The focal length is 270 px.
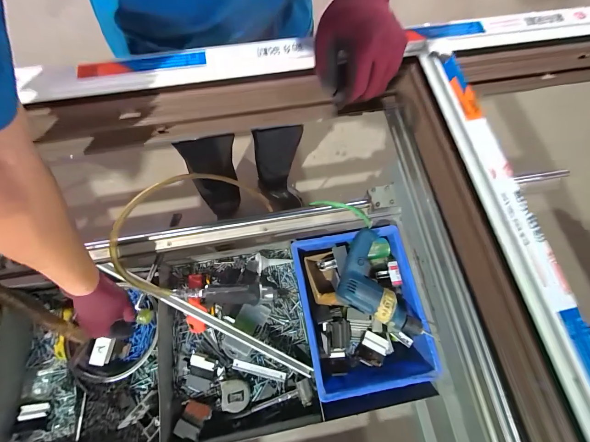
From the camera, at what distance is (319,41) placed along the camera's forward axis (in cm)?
33.8

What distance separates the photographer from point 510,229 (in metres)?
0.290

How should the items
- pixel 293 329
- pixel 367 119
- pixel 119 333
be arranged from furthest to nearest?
pixel 367 119 > pixel 293 329 > pixel 119 333

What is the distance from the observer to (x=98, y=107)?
0.382 metres

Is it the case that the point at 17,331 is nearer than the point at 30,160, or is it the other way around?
the point at 30,160

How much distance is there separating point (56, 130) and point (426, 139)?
532mm

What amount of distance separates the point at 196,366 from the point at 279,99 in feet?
2.004

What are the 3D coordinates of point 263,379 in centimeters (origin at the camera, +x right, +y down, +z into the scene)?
(-7.7, 38.0, 64.8)

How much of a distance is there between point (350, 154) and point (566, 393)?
4.147 feet

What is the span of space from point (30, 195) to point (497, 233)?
1.722 feet

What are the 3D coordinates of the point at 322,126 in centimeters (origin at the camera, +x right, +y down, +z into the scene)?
(14.7, -50.9, 145.7)

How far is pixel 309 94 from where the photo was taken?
1.435 feet

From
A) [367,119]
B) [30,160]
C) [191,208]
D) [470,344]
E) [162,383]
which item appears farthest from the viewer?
[367,119]

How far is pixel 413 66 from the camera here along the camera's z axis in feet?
1.360

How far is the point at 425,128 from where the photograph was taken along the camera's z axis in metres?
0.399

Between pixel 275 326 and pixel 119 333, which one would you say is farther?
pixel 275 326

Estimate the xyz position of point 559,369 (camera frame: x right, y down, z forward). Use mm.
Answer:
(258, 145, 263)

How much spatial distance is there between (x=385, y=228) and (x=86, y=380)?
0.809 meters

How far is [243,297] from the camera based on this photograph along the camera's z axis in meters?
0.647

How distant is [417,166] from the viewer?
480mm

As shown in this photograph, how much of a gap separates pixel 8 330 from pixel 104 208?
2.463 ft

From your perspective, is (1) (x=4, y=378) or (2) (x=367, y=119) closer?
(1) (x=4, y=378)

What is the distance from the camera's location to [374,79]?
33.2 cm
